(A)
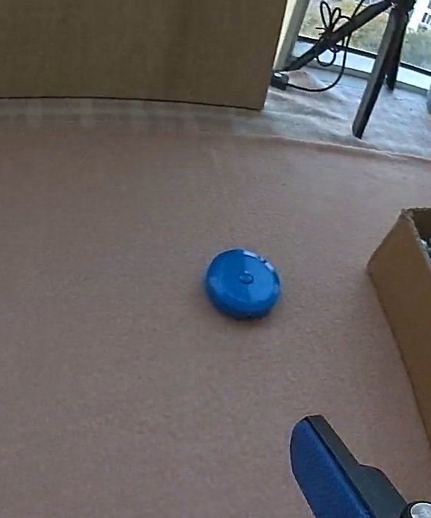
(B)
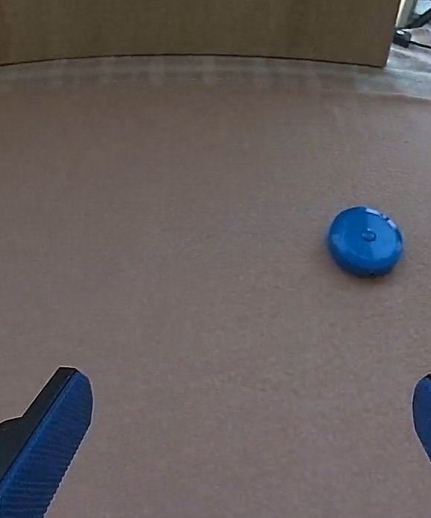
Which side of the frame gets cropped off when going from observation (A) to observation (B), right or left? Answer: Right.
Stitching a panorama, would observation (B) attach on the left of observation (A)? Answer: Yes.
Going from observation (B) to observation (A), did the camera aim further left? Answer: No.
